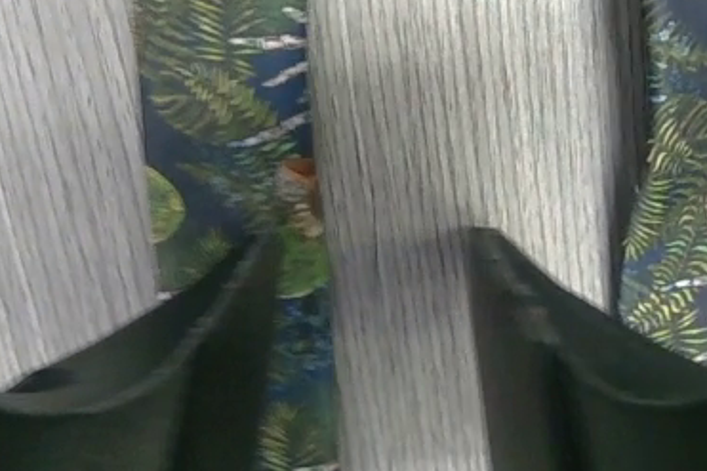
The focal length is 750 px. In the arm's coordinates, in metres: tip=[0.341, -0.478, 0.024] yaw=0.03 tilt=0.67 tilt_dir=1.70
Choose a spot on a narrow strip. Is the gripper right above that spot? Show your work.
Narrow strip: pixel (222, 63)
Going straight down, the gripper lands at: (380, 230)
Gap right in the image ≈ -0.029 m
Gap up in the image ≈ 0.034 m
Image right, in the arm's axes = (cos(yaw), sin(yaw)) = (cos(0.03), sin(0.03)) = (1.000, 0.030)
Image up, in the arm's axes = (-sin(yaw), cos(yaw)) = (-0.030, 1.000)
Move = gap right · image right + gap up · image up = -0.029 · (1.000, 0.030) + 0.034 · (-0.030, 1.000) = (-0.030, 0.033) m
New position = tip + move = (0.341, -0.478) + (-0.030, 0.033) = (0.311, -0.445) m
Length of the move = √((-0.030)² + 0.033²) = 0.045 m
Lined up (within 0.02 m)? 0.045 ≥ 0.02, so no
